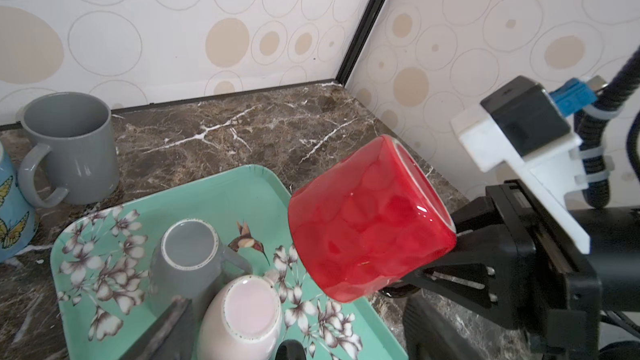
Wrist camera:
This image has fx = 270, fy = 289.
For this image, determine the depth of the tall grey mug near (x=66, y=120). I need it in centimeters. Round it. 34cm
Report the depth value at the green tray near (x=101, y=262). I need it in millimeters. 319mm
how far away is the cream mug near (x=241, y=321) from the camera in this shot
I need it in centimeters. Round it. 23cm
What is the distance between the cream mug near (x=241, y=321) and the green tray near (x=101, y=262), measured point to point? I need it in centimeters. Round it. 20cm
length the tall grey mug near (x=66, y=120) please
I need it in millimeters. 130mm
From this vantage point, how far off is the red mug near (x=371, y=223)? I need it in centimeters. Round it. 16cm
